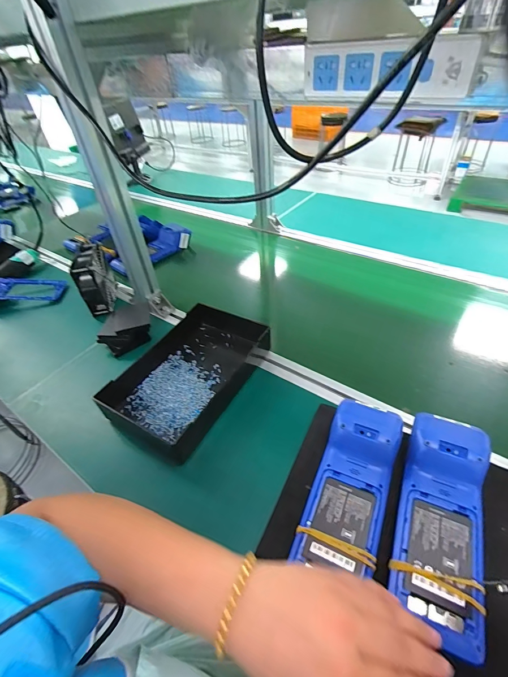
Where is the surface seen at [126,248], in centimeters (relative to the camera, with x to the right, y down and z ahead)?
(-23.8, -16.9, 61.7)

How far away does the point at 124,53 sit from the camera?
553mm

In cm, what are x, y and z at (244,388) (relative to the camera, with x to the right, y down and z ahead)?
(-1.5, 8.2, 54.2)

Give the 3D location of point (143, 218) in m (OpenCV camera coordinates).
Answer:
(-0.325, -0.352, 0.971)

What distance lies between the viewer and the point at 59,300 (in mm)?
779

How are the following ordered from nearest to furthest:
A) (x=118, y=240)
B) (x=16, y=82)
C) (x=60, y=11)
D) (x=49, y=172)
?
(x=60, y=11)
(x=118, y=240)
(x=16, y=82)
(x=49, y=172)

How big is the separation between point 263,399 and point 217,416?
0.261ft

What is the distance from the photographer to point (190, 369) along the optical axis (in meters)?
0.57

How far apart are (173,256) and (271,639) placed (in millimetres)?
848

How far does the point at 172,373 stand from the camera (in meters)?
0.56

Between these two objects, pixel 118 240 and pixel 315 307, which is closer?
pixel 118 240

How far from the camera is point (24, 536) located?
277 millimetres

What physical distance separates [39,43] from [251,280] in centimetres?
74.2

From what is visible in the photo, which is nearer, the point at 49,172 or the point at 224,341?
the point at 224,341

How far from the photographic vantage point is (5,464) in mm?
1189

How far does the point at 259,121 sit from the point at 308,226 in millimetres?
338

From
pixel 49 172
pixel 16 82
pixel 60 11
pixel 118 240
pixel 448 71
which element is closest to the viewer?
pixel 448 71

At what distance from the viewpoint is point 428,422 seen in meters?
0.41

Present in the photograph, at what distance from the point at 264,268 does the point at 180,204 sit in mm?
362

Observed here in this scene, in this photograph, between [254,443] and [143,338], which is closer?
[254,443]

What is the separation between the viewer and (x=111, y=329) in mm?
601

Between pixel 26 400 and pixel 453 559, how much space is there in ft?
2.05

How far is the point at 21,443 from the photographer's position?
1.21 m
